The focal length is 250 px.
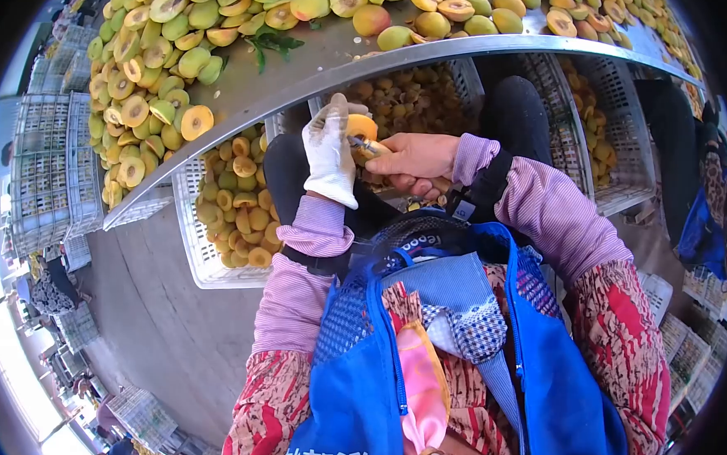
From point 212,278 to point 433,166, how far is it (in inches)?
27.42

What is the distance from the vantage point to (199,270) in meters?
0.63

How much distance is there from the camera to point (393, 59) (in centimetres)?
27.5

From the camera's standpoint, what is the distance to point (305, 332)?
27.0 centimetres

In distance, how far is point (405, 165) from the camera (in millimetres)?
268

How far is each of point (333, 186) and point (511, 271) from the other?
20.4 cm

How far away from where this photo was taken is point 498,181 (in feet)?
0.78

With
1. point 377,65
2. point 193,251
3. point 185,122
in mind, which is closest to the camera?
point 377,65

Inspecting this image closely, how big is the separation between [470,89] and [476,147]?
1.065 ft

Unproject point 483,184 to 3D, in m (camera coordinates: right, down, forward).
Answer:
(0.127, -0.046, 0.245)

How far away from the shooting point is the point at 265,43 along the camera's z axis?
33.2cm

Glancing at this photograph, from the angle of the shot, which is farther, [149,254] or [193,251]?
[149,254]

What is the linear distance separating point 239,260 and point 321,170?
0.55 m

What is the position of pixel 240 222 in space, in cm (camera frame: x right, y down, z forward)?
(-33.8, -1.5, 64.3)

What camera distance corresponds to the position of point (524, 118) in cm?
25.7

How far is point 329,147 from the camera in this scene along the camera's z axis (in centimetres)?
26.7

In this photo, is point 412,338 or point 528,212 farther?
point 528,212

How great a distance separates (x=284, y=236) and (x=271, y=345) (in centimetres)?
12.8

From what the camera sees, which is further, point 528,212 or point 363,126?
point 363,126

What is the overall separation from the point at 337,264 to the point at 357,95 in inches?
15.48

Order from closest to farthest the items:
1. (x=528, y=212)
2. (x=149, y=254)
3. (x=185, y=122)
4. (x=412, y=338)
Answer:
1. (x=412, y=338)
2. (x=528, y=212)
3. (x=185, y=122)
4. (x=149, y=254)

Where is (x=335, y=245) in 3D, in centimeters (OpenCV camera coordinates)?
(-3.3, 2.1, 29.2)

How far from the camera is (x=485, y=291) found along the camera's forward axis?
7.02 inches
